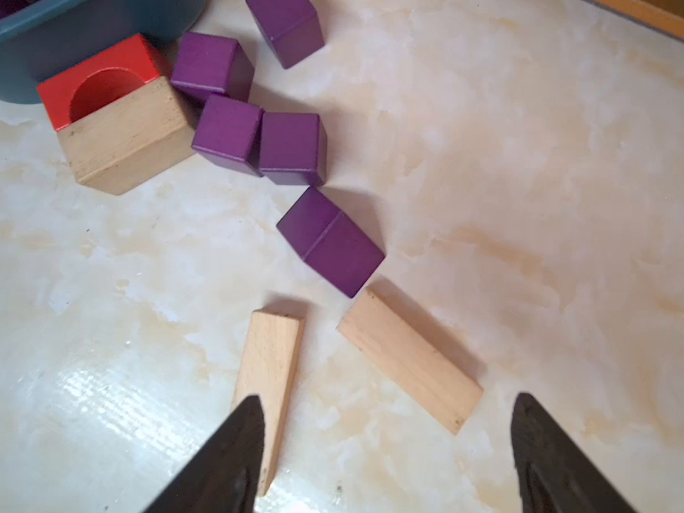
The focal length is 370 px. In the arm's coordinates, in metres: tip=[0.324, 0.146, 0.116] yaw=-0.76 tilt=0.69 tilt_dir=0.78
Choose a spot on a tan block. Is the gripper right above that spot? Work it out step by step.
Tan block: pixel (410, 360)
Where the gripper would land: (380, 359)
Gap right in the image ~ 0.014 m
Gap up in the image ~ 0.000 m
Image right, in the arm's axes = (cos(yaw), sin(yaw)) = (cos(-0.76), sin(-0.76)) = (0.725, -0.689)
Image up, in the arm's axes = (-sin(yaw), cos(yaw)) = (0.689, 0.725)
Move = gap right * image right + gap up * image up = 0.014 * (0.725, -0.689) + 0.000 * (0.689, 0.725) = (0.010, -0.010) m
Goal = tip + move = (0.324, 0.146) + (0.010, -0.010) = (0.334, 0.136) m
Distance to move = sqrt(0.010**2 + (-0.010)**2) = 0.014 m
Lined up (within 0.02 m)? 0.014 < 0.02, so yes
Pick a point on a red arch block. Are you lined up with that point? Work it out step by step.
Red arch block: pixel (102, 79)
Where the gripper would land: (380, 359)
Gap right in the image ~ -0.149 m
Gap up in the image ~ 0.131 m
Image right, in the arm's axes = (cos(yaw), sin(yaw)) = (cos(-0.76), sin(-0.76)) = (0.725, -0.689)
Image up, in the arm's axes = (-sin(yaw), cos(yaw)) = (0.689, 0.725)
Move = gap right * image right + gap up * image up = -0.149 * (0.725, -0.689) + 0.131 * (0.689, 0.725) = (-0.018, 0.198) m
Goal = tip + move = (0.324, 0.146) + (-0.018, 0.198) = (0.306, 0.344) m
Distance to move = sqrt((-0.018)**2 + 0.198**2) = 0.199 m
Lined up (within 0.02 m)? 0.199 >= 0.02, so no
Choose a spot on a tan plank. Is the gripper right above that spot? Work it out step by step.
Tan plank: pixel (266, 373)
Where the gripper would land: (380, 359)
Gap right in the image ~ -0.056 m
Gap up in the image ~ -0.006 m
Image right, in the arm's axes = (cos(yaw), sin(yaw)) = (cos(-0.76), sin(-0.76)) = (0.725, -0.689)
Image up, in the arm's axes = (-sin(yaw), cos(yaw)) = (0.689, 0.725)
Move = gap right * image right + gap up * image up = -0.056 * (0.725, -0.689) + (-0.006) * (0.689, 0.725) = (-0.045, 0.034) m
Goal = tip + move = (0.324, 0.146) + (-0.045, 0.034) = (0.279, 0.180) m
Distance to move = sqrt((-0.045)**2 + 0.034**2) = 0.056 m
Lined up (within 0.02 m)? 0.056 >= 0.02, so no
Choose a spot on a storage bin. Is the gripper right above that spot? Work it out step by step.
Storage bin: pixel (125, 4)
Where the gripper would land: (380, 359)
Gap right in the image ~ -0.126 m
Gap up in the image ~ 0.155 m
Image right, in the arm's axes = (cos(yaw), sin(yaw)) = (cos(-0.76), sin(-0.76)) = (0.725, -0.689)
Image up, in the arm's axes = (-sin(yaw), cos(yaw)) = (0.689, 0.725)
Move = gap right * image right + gap up * image up = -0.126 * (0.725, -0.689) + 0.155 * (0.689, 0.725) = (0.015, 0.199) m
Goal = tip + move = (0.324, 0.146) + (0.015, 0.199) = (0.339, 0.345) m
Distance to move = sqrt(0.015**2 + 0.199**2) = 0.200 m
Lined up (within 0.02 m)? 0.200 >= 0.02, so no
